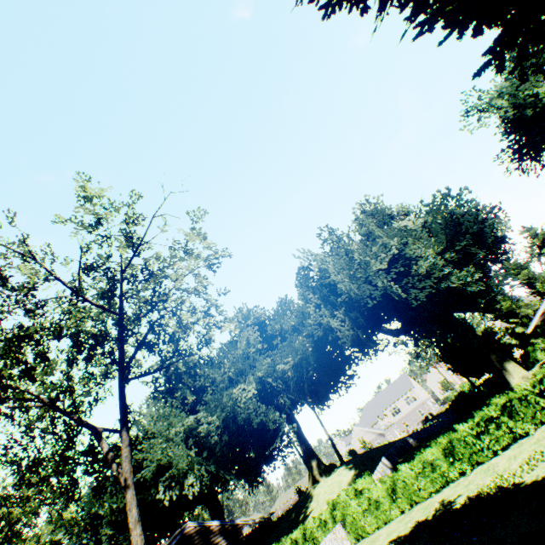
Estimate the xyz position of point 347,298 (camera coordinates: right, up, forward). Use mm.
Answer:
(7703, -2685, 28172)

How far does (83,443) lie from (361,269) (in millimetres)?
45557

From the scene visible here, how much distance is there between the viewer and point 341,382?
144 feet

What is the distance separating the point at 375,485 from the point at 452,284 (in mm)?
16229

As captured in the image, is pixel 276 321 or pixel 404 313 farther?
pixel 276 321

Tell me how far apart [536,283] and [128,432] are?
50909 millimetres

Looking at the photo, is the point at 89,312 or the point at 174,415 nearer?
the point at 89,312

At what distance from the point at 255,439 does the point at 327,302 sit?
18727 mm

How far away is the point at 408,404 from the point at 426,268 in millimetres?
66748

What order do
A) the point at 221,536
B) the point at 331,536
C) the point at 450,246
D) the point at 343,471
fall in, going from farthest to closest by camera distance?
1. the point at 343,471
2. the point at 450,246
3. the point at 221,536
4. the point at 331,536

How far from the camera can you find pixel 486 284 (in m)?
29.7

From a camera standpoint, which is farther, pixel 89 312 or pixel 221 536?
pixel 221 536

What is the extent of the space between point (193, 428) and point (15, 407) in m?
20.1

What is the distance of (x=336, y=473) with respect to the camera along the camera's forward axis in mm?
39250

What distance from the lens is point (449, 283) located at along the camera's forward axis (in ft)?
75.9

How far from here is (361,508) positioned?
18250 millimetres

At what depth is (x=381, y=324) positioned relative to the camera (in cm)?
3028

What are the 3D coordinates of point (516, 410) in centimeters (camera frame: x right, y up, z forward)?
(1342, -756, 1498)

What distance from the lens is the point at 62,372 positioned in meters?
16.5

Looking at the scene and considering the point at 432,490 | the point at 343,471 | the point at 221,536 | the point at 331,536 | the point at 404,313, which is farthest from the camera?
the point at 343,471

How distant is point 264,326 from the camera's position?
51812 millimetres

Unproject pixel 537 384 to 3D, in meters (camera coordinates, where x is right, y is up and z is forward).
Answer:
(14.32, -6.05, 14.71)

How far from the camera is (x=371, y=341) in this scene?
27.9 m
